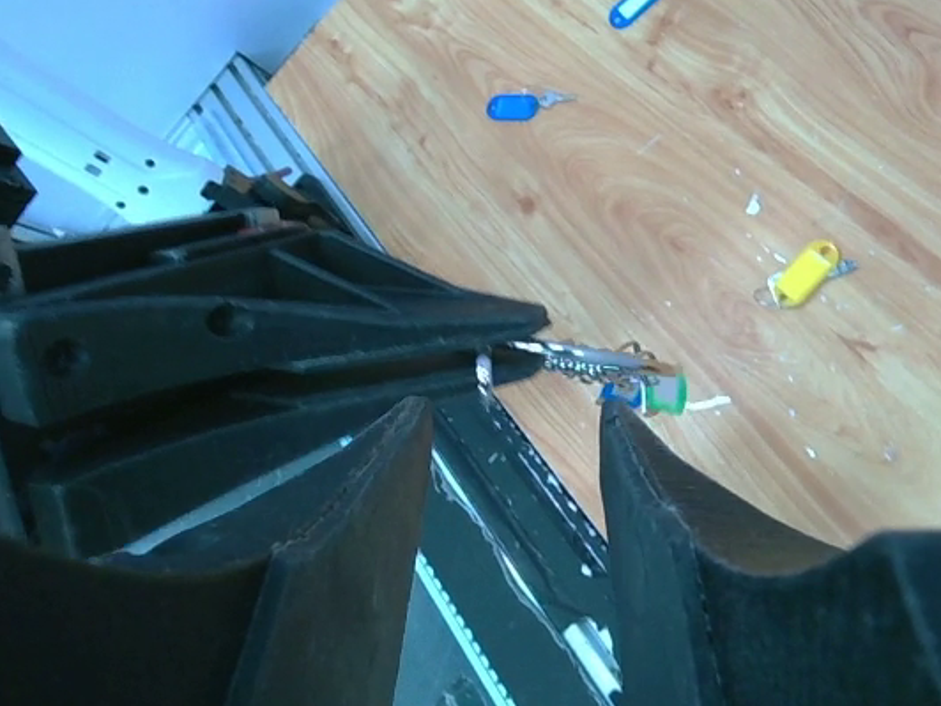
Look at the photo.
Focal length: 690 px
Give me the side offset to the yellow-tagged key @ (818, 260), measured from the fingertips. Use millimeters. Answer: The left/right gap between the gripper fingers and the yellow-tagged key @ (818, 260) measures 181 millimeters to the right.
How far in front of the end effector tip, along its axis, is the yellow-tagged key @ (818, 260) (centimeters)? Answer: The forward offset of the yellow-tagged key @ (818, 260) from the gripper's fingertips along the approach axis is 23.2 centimeters.
